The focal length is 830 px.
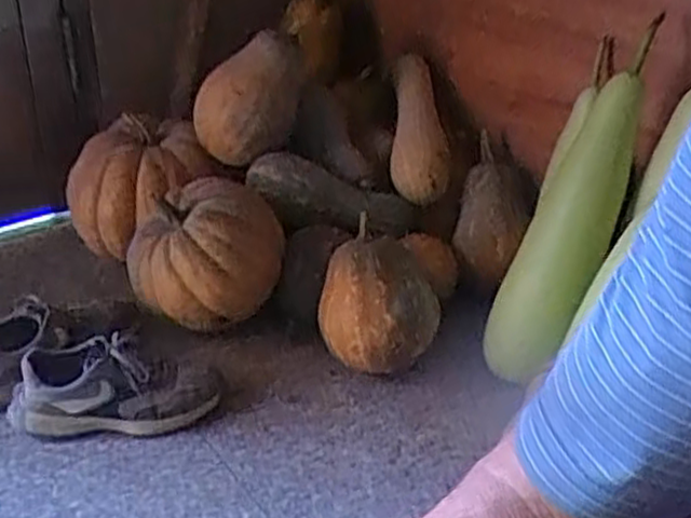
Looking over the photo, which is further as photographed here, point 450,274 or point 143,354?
point 450,274

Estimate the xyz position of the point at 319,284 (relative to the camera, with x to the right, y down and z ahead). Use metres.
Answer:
(-0.039, 0.037, 1.220)

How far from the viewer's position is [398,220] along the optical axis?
119.5 cm

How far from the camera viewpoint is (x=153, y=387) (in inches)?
41.04

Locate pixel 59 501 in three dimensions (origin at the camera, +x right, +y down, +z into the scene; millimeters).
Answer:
(-328, 278, 942)

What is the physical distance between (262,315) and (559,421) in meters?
0.860

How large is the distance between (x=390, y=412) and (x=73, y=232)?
66.2 centimetres

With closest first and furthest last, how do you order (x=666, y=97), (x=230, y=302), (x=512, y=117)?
(x=666, y=97) → (x=230, y=302) → (x=512, y=117)

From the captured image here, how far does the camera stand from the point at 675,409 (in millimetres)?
291

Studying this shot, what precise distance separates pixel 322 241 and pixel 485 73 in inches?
14.39

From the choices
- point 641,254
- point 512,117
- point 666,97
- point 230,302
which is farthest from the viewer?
point 512,117

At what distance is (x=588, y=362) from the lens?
32.4 centimetres

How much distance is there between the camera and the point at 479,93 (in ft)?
4.266

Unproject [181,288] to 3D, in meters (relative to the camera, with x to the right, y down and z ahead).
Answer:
(-0.219, 0.040, 1.109)

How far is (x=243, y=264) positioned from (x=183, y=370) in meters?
0.179

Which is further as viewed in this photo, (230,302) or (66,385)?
(230,302)

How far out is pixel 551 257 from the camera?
3.372 ft

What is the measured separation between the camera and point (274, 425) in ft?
3.491

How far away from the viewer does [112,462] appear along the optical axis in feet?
3.273

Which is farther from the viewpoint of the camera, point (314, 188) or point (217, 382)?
point (314, 188)

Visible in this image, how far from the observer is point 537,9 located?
1284mm

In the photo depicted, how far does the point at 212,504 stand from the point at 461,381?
379 mm

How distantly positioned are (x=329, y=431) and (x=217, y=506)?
18.2 cm
